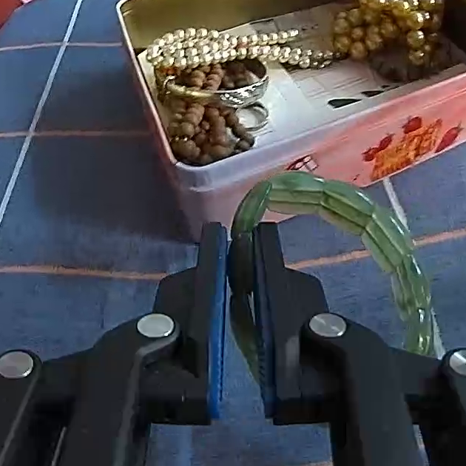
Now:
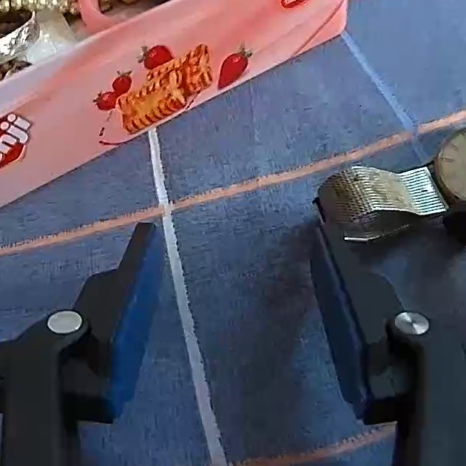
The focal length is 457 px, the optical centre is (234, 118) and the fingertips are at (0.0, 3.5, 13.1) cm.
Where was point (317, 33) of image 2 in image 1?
out of view
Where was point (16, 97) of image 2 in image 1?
[312, 144]
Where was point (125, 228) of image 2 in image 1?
[373, 257]
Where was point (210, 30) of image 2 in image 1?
[447, 109]
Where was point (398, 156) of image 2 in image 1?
out of view
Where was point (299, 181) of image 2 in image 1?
out of view
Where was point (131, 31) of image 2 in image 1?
[402, 104]
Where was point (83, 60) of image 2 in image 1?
[365, 122]
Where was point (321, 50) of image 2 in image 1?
out of view
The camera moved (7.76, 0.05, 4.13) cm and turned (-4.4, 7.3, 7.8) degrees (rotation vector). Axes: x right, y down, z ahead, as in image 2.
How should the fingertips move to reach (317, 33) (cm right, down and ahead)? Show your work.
Same point in image 1: out of view, so can't triangulate
Estimated depth: about 19.0 cm
Right of the camera: about 3.6 cm
Down from the camera: about -3.6 cm
Offset = (right, down, depth) - fingertips = (3.6, -3.6, 19.0) - (0.0, 3.5, 13.1) = (3.6, -7.1, 5.9) cm
Between the fingers? no
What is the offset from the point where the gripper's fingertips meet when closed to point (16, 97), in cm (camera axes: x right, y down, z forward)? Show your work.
Same point in image 1: (312, 144)
Lens distortion: too large to triangulate
Estimated depth: about 13.1 cm
Right of the camera: about -6.8 cm
Down from the camera: about -0.7 cm
Offset = (right, down, depth) - fingertips = (-6.8, -0.7, 13.1) - (0.0, 3.5, 13.1) = (-6.8, -4.2, 0.0) cm
Between the fingers? no
